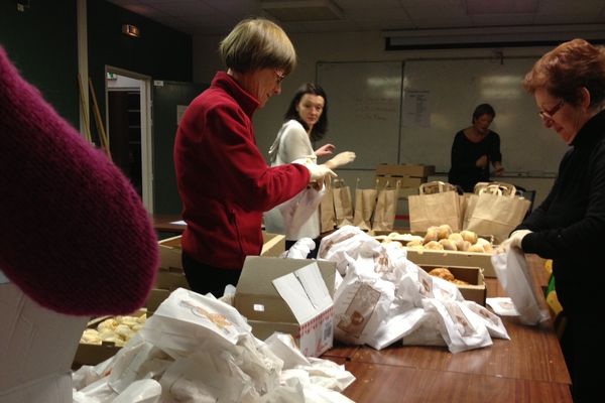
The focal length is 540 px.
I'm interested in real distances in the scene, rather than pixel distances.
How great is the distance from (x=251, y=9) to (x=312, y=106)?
110 inches

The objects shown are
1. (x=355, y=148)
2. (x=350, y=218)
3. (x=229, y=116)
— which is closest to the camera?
(x=229, y=116)

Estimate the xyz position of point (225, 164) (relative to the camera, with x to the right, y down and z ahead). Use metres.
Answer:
(-0.21, -0.10, 1.44)

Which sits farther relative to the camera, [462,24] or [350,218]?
[462,24]

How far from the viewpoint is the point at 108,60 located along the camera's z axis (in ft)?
17.3

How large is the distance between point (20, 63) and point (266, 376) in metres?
4.06

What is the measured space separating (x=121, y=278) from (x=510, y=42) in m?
6.26

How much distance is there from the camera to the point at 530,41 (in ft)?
19.2

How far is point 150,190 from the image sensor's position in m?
6.38

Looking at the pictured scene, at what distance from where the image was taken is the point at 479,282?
6.09 ft

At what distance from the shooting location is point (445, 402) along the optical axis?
43.9 inches

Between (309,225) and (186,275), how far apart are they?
119cm

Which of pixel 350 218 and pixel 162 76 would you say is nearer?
pixel 350 218

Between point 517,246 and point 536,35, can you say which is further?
point 536,35

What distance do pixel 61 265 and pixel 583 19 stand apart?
6.34 meters

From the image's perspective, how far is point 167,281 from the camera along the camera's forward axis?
182 cm

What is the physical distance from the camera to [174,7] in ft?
17.8

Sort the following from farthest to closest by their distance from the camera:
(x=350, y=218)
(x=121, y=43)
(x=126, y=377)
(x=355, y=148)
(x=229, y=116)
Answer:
(x=355, y=148) > (x=121, y=43) > (x=350, y=218) > (x=229, y=116) > (x=126, y=377)

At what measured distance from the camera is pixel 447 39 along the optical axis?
6.10 m

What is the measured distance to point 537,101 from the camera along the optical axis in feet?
5.50

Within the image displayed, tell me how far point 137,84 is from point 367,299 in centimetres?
640

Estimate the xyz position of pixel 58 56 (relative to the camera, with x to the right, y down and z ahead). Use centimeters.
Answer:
(-207, -123, 455)

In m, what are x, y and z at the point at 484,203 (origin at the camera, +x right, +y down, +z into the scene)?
(0.96, 0.01, 2.83)
